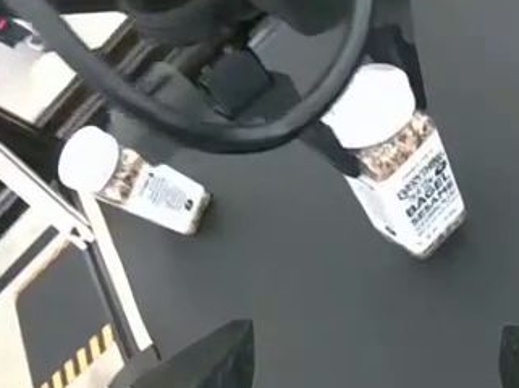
If someone named the wrong side of the white-lidded jar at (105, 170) for the white lid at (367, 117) from the camera's view, which side would the error say: left or right? Return JSON.
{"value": "left"}
Between the white lid and the white-lidded jar, which would max() with key set to pixel x return, the white-lidded jar or the white lid? Return JSON.
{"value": "the white lid"}
Assuming the white-lidded jar and the white lid were identical in real size, which would cover more pixels, the white-lidded jar or the white lid? Return JSON.
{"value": "the white lid"}
